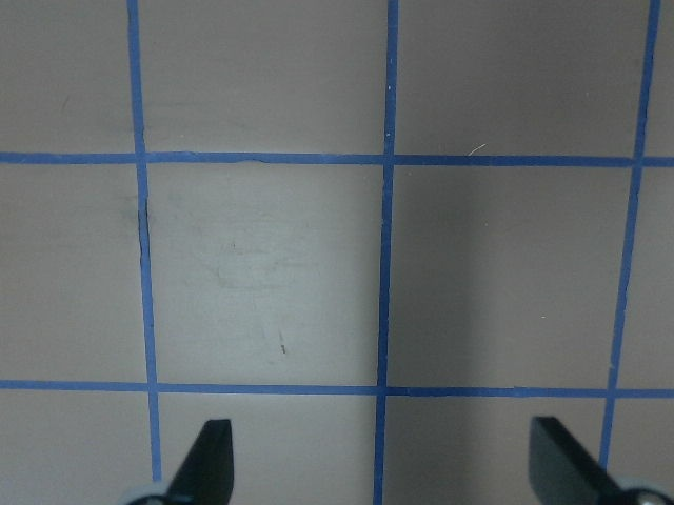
The camera sees pixel (175, 84) at a depth of 46 centimeters.
The distance separating pixel (223, 20) and pixel (261, 124) is roughly 10 centimeters.
The depth at pixel (261, 124) is 47 centimeters.
The distance between the lens and pixel (223, 20) is 45 centimeters.
Looking through the camera, pixel (630, 207) is about 48 centimeters away.
